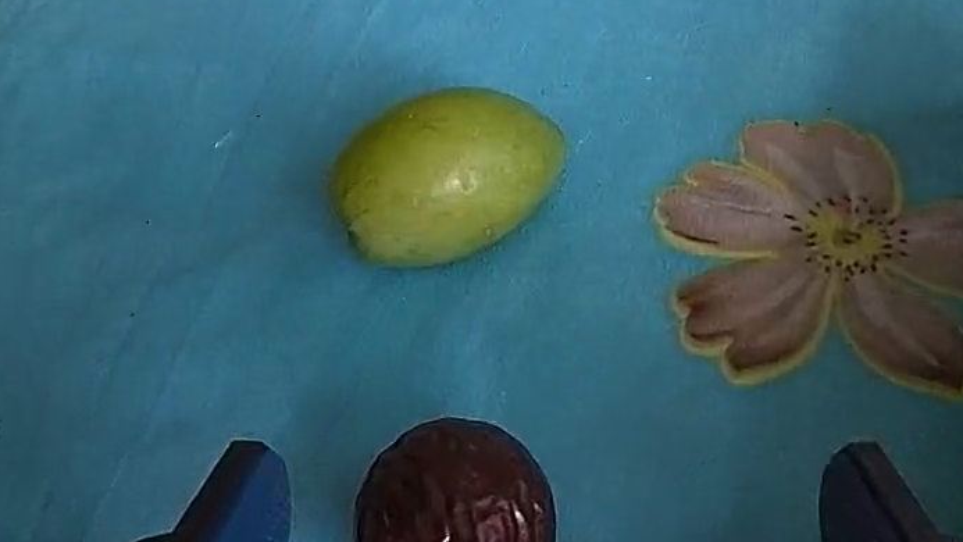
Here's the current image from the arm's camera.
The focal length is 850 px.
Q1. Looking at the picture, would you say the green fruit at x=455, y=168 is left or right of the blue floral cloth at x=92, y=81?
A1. right

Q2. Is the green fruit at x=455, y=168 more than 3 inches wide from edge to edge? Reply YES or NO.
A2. NO

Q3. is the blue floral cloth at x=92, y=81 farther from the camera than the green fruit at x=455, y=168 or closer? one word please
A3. farther

